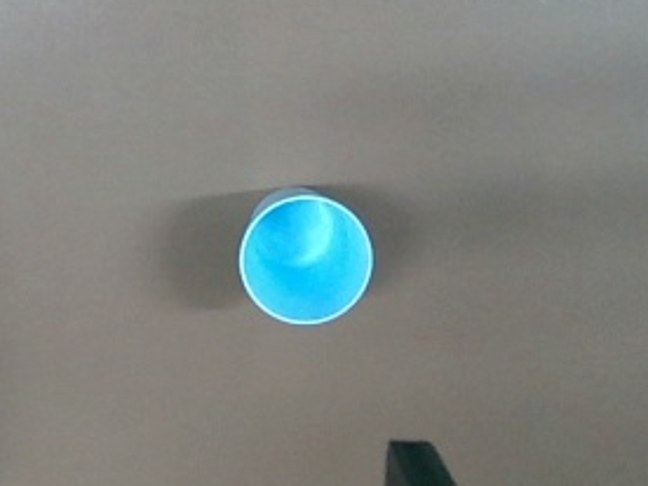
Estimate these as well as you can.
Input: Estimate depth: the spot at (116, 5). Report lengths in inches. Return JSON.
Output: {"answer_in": 22.2}
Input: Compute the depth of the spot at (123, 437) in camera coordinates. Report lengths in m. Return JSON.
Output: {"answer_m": 0.637}
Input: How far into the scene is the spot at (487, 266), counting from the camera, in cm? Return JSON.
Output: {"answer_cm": 64.7}
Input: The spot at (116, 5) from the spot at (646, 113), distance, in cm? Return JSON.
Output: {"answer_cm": 35.8}
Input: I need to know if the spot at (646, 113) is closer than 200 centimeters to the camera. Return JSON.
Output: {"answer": true}
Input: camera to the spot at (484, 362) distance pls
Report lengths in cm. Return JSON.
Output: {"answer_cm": 66.4}
